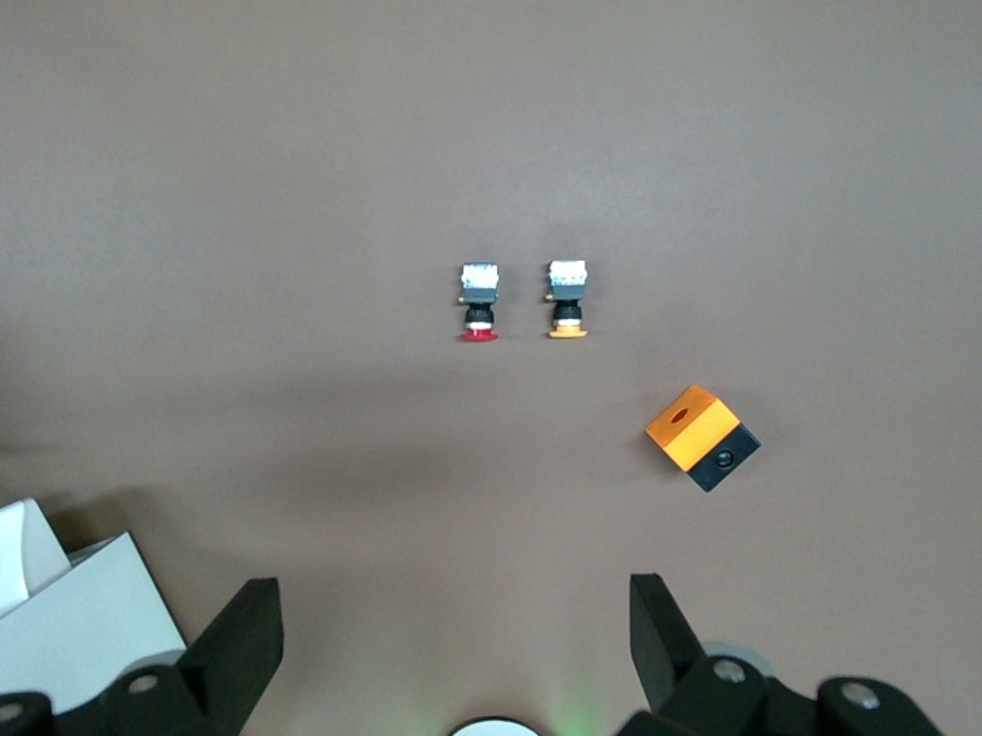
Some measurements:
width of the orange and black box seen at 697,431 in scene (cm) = 8.8
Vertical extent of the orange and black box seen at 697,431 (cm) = 7.7
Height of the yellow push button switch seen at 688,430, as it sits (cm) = 7.7
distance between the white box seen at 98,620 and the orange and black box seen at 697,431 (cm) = 61.2
